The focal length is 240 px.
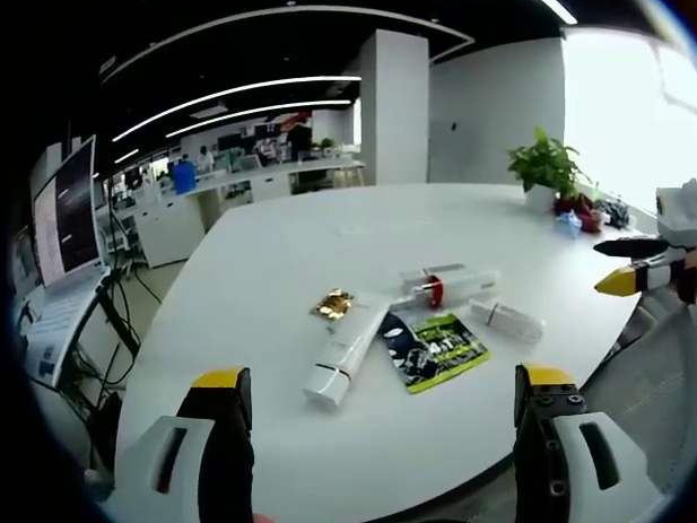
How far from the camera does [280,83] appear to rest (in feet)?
12.316

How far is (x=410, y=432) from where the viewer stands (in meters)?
0.184

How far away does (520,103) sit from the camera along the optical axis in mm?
1670

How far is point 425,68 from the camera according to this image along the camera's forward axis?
212.0cm

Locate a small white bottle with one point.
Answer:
[506, 320]

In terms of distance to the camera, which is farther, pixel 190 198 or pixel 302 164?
pixel 302 164

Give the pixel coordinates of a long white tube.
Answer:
(350, 349)

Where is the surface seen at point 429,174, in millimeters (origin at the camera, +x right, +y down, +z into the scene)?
(1266, -1400, 3480)

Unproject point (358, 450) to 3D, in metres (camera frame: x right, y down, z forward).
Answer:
(0.004, 0.177, 0.174)

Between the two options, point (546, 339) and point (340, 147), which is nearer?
point (546, 339)

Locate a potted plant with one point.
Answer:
(545,168)

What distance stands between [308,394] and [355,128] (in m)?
6.050

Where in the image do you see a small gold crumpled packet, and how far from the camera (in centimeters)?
[332,304], 37.4 centimeters

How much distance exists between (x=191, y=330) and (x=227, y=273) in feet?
0.598

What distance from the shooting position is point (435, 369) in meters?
0.246

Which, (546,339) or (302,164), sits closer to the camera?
(546,339)

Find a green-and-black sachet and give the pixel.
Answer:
[434,349]

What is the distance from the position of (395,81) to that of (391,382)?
3001 millimetres

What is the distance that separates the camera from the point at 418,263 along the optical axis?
471mm

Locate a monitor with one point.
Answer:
(68, 210)

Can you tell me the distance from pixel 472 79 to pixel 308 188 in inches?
112.10

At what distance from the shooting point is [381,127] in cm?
245.9

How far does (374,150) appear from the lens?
8.635 ft
